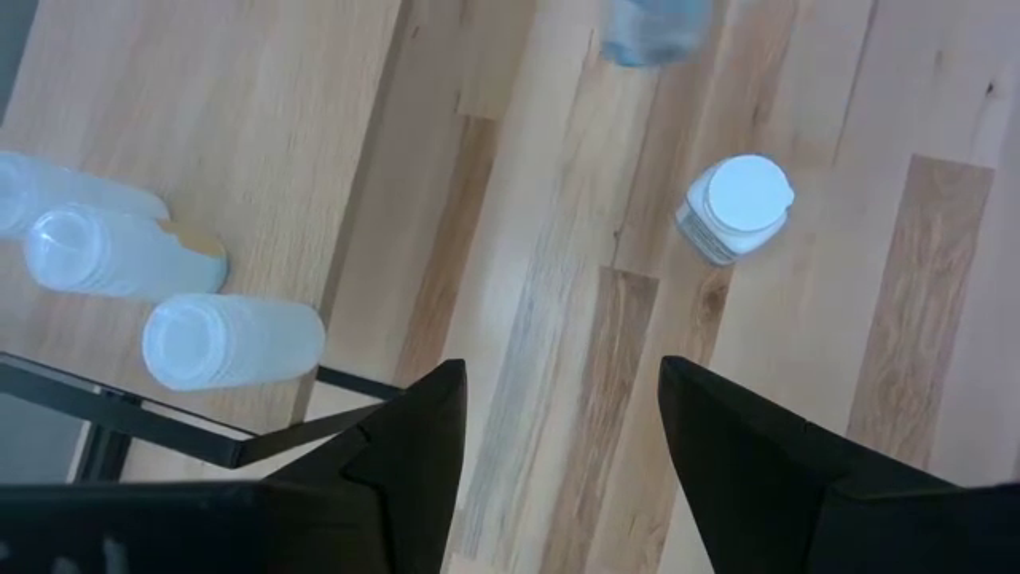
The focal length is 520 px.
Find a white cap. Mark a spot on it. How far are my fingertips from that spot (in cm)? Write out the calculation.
Where the fingertips would meet: pixel (562, 382), depth ≈ 11.0 cm
White cap: pixel (749, 192), depth ≈ 26.1 cm
Ahead = object depth − fingertip depth = 26.1 − 11.0 = 15.1 cm
Right of the fingertips ≈ 10.9 cm
Down from the fingertips ≈ -7.0 cm
Total distance = √(ahead² + right² + down²) = √(15.1² + 10.9² + (-7.0)²) = 19.9 cm
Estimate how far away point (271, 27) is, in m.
0.238
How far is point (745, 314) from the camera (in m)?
0.335
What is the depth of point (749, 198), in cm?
26.0
